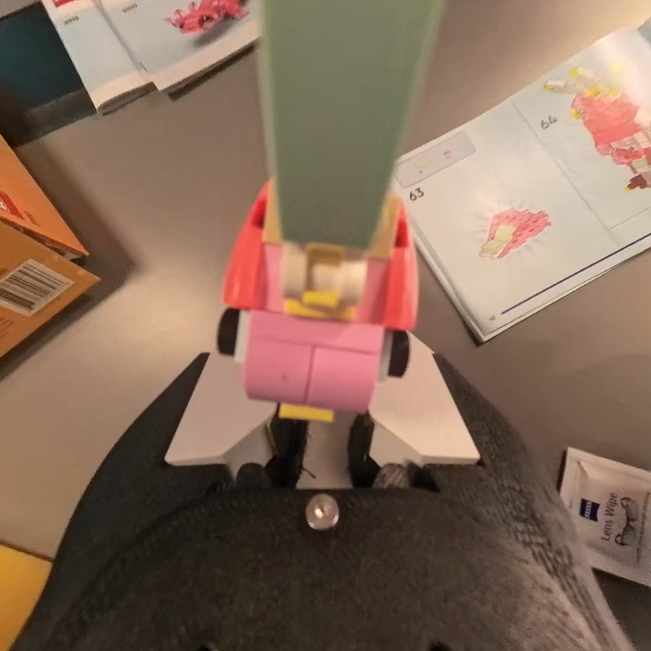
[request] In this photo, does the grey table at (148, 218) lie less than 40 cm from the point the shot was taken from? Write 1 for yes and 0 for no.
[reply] 1
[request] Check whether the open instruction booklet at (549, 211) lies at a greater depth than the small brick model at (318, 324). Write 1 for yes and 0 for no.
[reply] 1
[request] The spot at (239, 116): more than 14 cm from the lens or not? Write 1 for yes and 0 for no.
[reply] 1
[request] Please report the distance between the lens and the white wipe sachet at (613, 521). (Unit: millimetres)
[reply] Estimated at 144 mm.
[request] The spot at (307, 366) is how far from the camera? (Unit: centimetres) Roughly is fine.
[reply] Roughly 5 cm from the viewpoint.
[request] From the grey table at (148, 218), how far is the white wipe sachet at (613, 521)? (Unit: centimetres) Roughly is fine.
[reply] About 33 cm.
